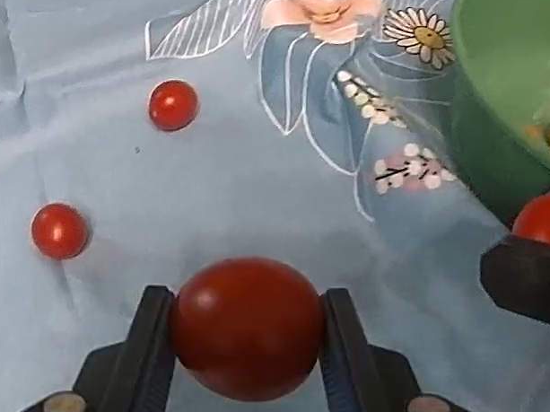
To grasp the round dark red tomato at (244, 318), what opening width is needed? Round it. Don't use digits. -> three centimetres
Find the distance between the green bowl at (548, 42) and the round dark red tomato at (244, 318). Round it. Don't use digits. -> thirty-two centimetres
What's farther from the viewpoint: the round dark red tomato at (244, 318) or the green bowl at (548, 42)? -> the green bowl
